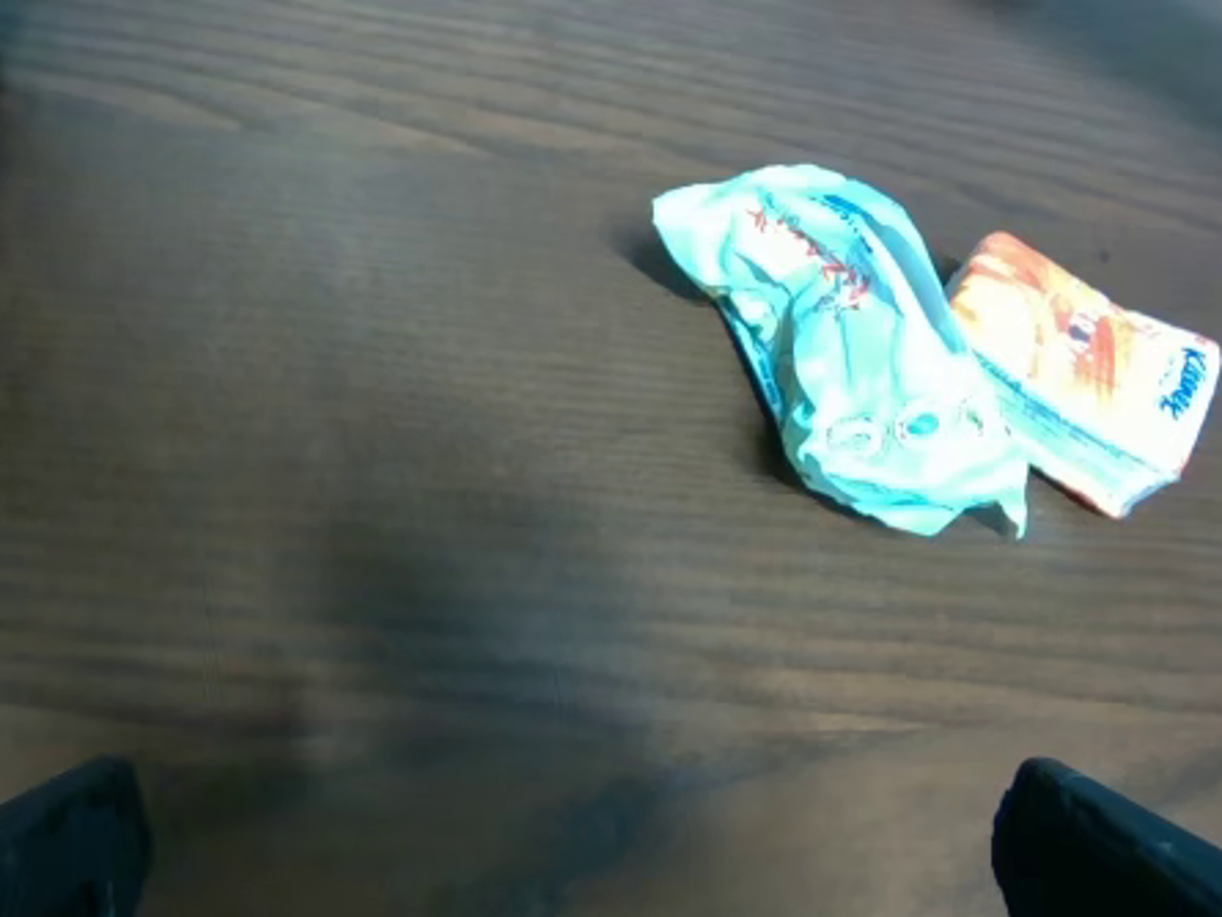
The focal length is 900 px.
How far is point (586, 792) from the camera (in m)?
0.183
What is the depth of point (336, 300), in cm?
23.3
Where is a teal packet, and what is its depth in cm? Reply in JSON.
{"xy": [794, 245], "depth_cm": 22.5}
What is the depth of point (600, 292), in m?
0.251
